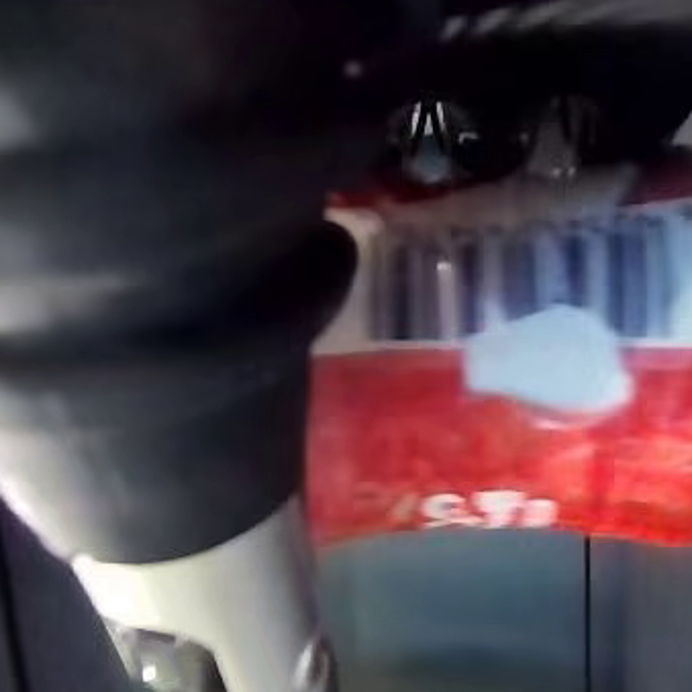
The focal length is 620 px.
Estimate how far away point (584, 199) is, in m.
0.09
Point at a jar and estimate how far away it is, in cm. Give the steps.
Pixel: (590, 384)
Opposite edges: (547, 177), (549, 528)
Apparent span = √((549 - 547)² + (528 - 177)²) = 351 px
Real span ≈ 5.2 cm
Distance from the camera = focal length × real span / apparent span = 620 × 5.2 / 351 = 9.2 cm
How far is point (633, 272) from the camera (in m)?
0.09
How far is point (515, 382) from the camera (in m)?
0.09
